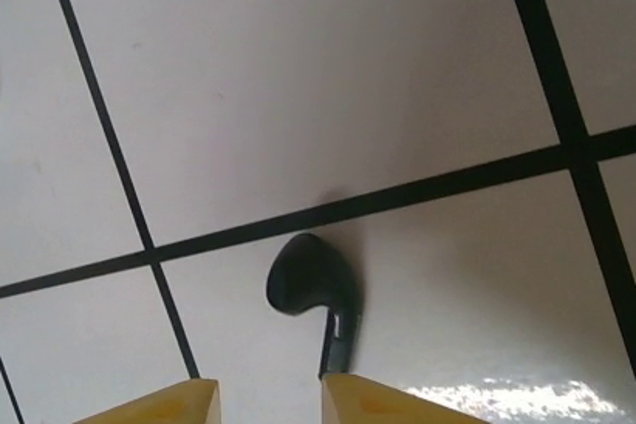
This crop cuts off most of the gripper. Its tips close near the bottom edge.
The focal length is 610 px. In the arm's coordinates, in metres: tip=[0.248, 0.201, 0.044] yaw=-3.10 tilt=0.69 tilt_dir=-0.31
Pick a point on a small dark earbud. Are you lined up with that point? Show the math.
Small dark earbud: at (311, 276)
Where the gripper would land if it went straight down: (374, 326)
Gap right in the image ≈ -0.011 m
Gap up in the image ≈ 0.009 m
Image right, in the arm's axes = (cos(yaw), sin(yaw)) = (cos(-3.10), sin(-3.10)) = (-0.999, -0.042)
Image up, in the arm's axes = (-sin(yaw), cos(yaw)) = (0.042, -0.999)
Move = gap right * image right + gap up * image up = -0.011 * (-0.999, -0.042) + 0.009 * (0.042, -0.999) = (0.011, -0.009) m
Target = tip + move = (0.248, 0.201) + (0.011, -0.009) = (0.259, 0.192) m
Distance to move = sqrt(0.011^2 + (-0.009)^2) = 0.014 m
Lined up (within 0.02 m)? 0.014 < 0.02, so yes
